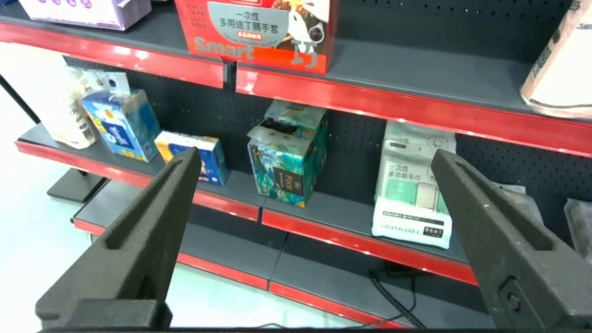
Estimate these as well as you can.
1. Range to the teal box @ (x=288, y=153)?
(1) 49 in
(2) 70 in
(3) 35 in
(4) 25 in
4
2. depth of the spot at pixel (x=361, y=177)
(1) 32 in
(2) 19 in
1
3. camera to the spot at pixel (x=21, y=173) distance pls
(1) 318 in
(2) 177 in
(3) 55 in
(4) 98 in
3
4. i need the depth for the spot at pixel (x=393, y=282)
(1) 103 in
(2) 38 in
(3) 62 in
2
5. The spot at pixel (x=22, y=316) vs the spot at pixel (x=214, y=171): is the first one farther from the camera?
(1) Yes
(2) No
1
